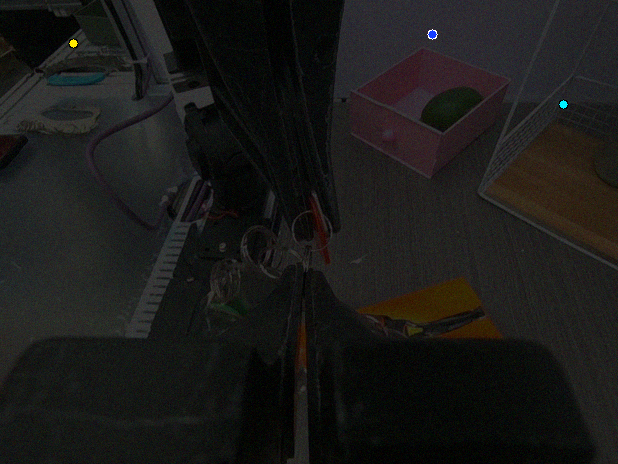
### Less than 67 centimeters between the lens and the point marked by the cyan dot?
yes

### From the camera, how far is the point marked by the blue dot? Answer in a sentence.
Judging by eye, the point marked by the blue dot is 59.6 centimeters from the camera.

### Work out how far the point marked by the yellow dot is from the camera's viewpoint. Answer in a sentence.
From the lens, the point marked by the yellow dot is about 85.6 centimeters away.

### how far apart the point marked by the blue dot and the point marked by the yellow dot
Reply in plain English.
Straight-line distance, the point marked by the blue dot to the point marked by the yellow dot: 78.8 centimeters.

